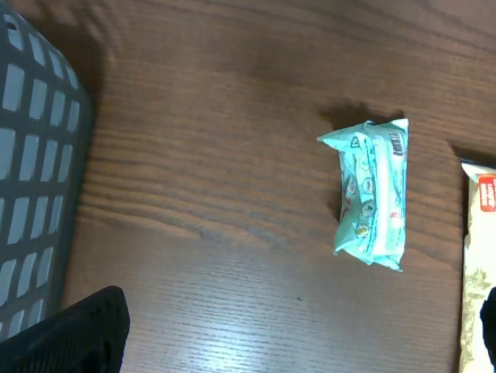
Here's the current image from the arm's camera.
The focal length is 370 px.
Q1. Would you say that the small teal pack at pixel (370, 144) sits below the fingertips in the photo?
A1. No

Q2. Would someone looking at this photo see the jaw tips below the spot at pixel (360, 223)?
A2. Yes

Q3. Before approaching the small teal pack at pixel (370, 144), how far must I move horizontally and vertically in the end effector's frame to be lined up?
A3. Right: 53mm, then down: 28mm

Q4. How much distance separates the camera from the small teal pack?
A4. Approximately 281mm

